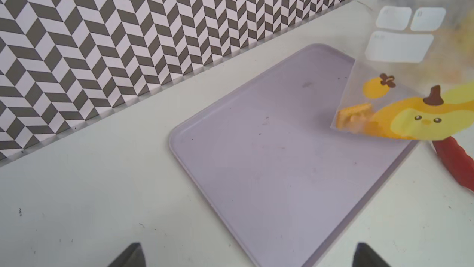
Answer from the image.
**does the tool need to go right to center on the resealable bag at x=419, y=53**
Yes

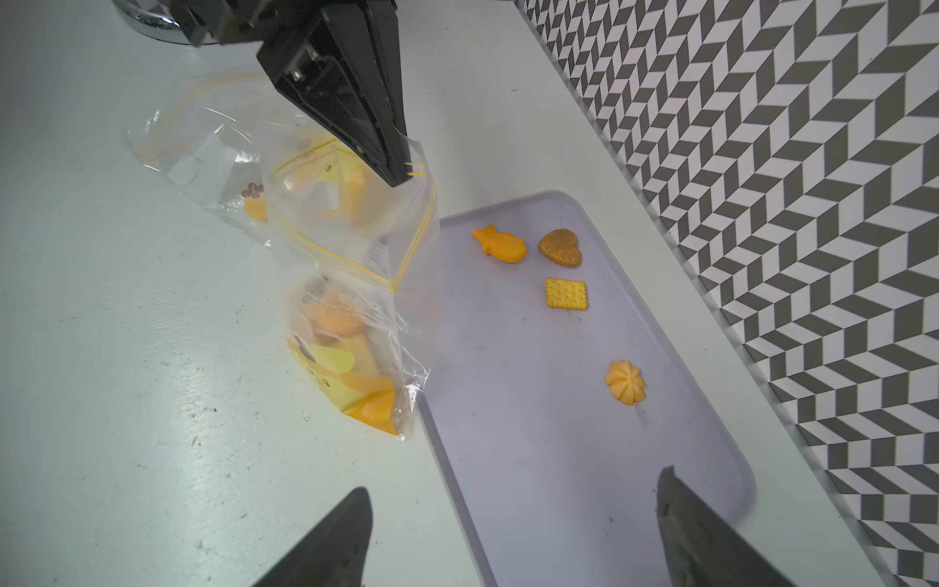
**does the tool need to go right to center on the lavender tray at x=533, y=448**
Yes

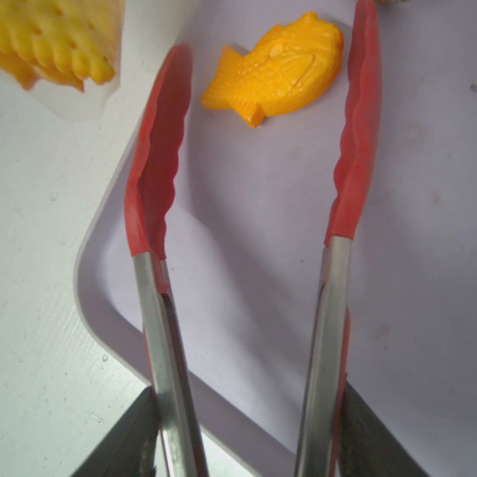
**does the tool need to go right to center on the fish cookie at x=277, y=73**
Yes

